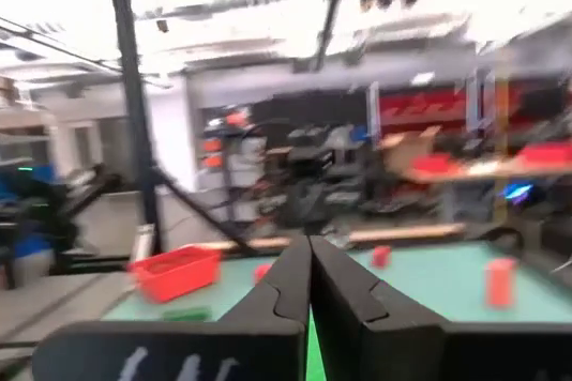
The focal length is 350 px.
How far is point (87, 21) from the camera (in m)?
3.605
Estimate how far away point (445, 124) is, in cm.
395.1
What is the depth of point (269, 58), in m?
4.476
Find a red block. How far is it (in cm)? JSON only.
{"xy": [501, 267], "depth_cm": 47.7}
